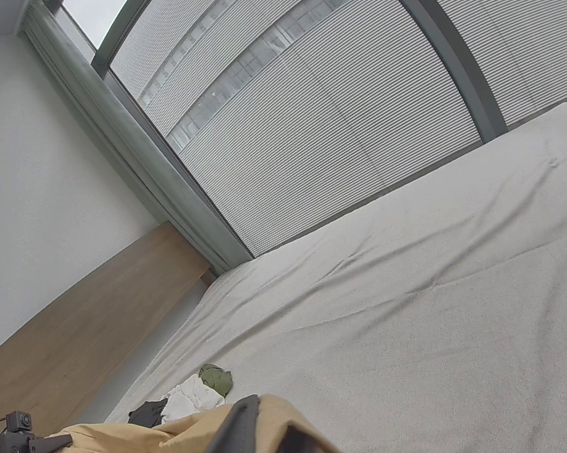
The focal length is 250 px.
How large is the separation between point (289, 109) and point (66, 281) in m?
1.286

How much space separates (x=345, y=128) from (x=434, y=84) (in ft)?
1.408

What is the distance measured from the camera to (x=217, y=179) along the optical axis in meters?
1.405

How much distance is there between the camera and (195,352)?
0.746 metres

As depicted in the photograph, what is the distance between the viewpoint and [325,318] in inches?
21.15

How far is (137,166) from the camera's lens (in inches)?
50.81

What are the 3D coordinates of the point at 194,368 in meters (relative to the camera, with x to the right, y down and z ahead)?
(-0.266, 0.419, 0.655)

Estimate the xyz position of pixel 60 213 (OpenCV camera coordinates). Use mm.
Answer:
(-1090, -107, 988)

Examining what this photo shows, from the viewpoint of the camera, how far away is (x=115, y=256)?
1080 millimetres

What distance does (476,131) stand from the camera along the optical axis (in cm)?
93.9

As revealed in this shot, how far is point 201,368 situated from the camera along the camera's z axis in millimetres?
621

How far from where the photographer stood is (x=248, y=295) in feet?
3.088

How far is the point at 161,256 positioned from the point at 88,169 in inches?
27.03

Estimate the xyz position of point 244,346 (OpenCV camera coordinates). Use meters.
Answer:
(-0.104, 0.319, 0.626)

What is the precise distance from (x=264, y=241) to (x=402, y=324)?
3.633 ft

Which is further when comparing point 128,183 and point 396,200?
point 128,183

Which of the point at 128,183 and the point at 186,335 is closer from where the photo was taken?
the point at 186,335

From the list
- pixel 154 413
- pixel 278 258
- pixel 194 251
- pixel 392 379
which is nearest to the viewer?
pixel 392 379

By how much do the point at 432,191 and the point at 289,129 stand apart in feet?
2.306

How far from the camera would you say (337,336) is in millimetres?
460

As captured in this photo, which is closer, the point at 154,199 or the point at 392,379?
the point at 392,379

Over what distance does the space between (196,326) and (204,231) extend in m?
0.579

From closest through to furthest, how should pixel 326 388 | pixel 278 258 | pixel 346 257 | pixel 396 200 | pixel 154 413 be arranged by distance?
pixel 326 388, pixel 154 413, pixel 346 257, pixel 396 200, pixel 278 258
